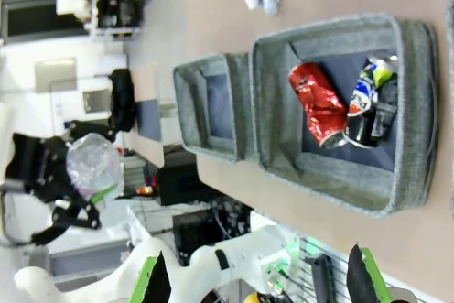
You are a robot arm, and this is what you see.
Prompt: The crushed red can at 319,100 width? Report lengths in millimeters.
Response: around 53 mm

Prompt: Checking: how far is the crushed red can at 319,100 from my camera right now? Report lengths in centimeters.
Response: around 45.8 cm

